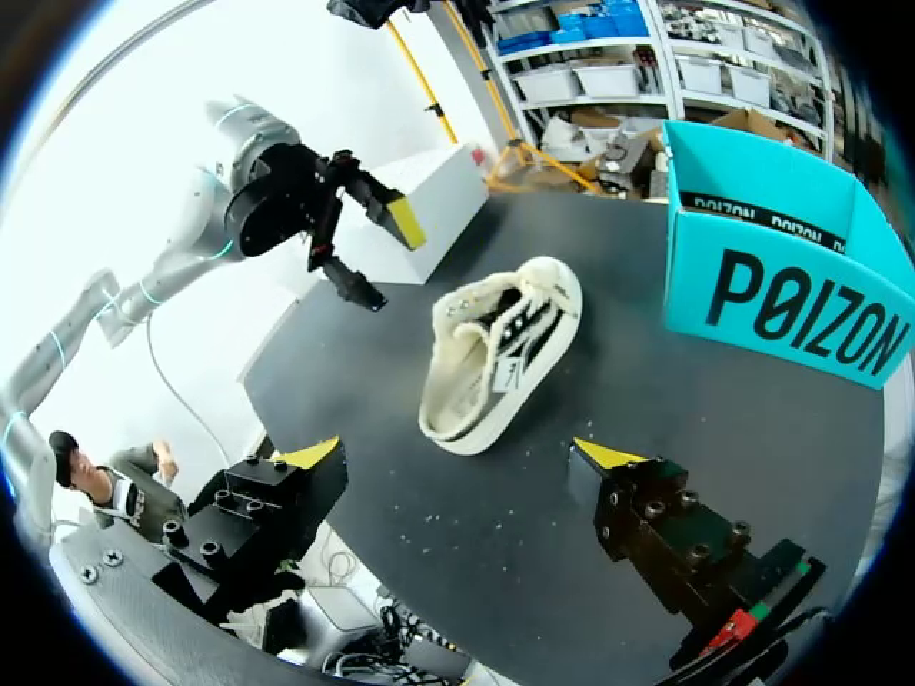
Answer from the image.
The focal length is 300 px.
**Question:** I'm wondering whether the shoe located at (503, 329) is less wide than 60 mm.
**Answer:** Nope.

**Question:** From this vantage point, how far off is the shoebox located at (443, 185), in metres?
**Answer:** 0.508 m.

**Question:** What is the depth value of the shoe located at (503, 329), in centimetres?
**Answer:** 26.9 cm.

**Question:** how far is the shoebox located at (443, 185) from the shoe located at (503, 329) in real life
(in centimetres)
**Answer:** 37.3 cm.

